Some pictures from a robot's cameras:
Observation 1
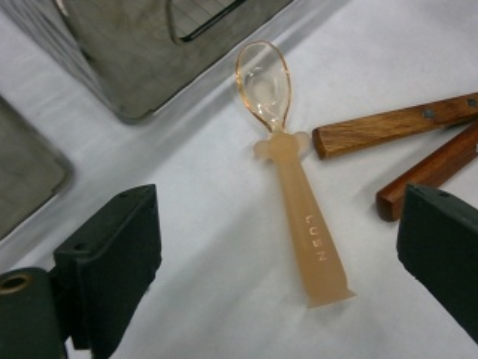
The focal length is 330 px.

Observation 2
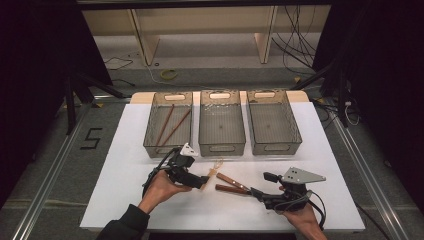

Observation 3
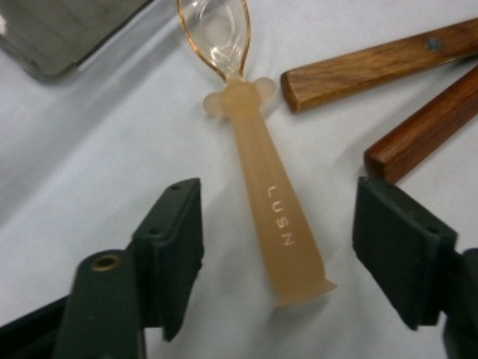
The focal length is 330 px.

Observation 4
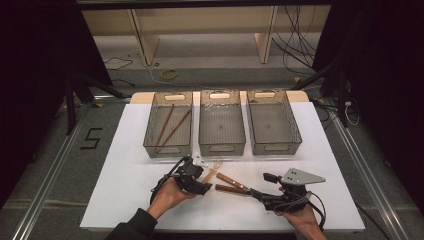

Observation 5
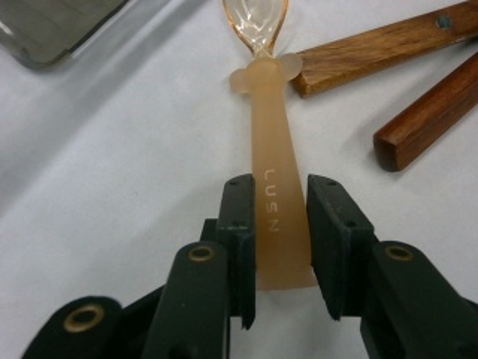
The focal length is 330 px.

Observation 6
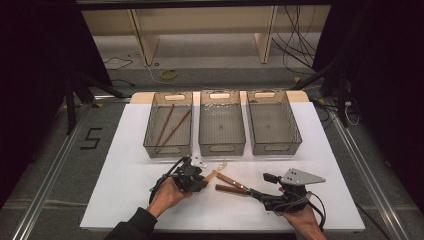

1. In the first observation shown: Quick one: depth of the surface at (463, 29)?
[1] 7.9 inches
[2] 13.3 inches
[1] 7.9 inches
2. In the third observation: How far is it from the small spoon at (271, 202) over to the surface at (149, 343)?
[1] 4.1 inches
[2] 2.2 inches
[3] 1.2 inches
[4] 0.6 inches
[2] 2.2 inches
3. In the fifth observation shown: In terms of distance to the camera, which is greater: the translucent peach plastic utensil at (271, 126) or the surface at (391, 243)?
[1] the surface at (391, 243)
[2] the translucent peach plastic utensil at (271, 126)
[2] the translucent peach plastic utensil at (271, 126)
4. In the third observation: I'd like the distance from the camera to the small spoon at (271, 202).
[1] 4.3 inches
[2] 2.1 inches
[1] 4.3 inches
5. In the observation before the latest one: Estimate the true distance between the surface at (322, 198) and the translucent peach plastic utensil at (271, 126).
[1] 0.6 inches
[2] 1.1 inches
[2] 1.1 inches
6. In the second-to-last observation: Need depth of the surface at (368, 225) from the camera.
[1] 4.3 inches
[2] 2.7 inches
[2] 2.7 inches
